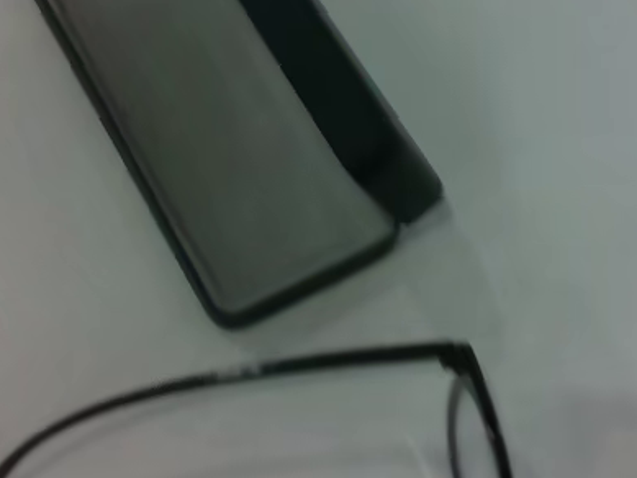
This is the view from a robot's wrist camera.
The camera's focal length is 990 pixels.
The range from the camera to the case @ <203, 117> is 13.6 inches.
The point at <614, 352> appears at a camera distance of 13.0 inches.
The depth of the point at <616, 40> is 15.3 inches.
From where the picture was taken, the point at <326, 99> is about 10.5 inches away.
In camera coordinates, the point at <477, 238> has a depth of 13.6 inches.
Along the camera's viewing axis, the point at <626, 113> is 14.7 inches out.
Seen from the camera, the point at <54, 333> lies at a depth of 12.5 inches.
